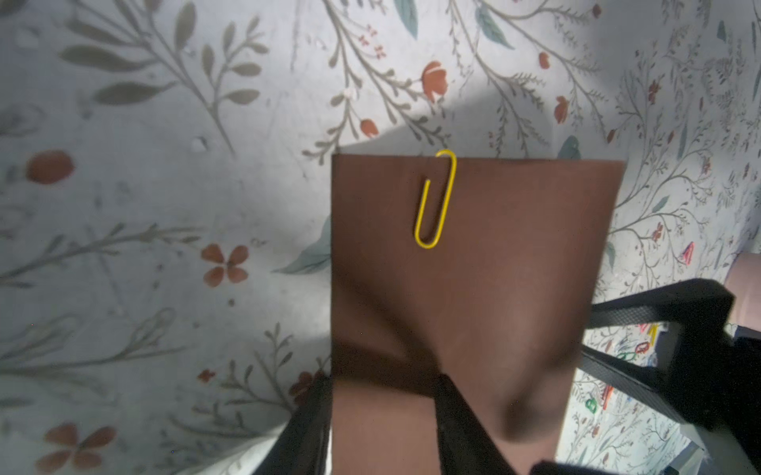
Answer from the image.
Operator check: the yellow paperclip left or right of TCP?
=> right
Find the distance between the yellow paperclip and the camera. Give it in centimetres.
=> roughly 10.2 cm
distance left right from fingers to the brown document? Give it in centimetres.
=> right: 0.9 cm
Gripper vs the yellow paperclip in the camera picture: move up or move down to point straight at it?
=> up
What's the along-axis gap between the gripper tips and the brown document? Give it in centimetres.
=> roughly 1.3 cm
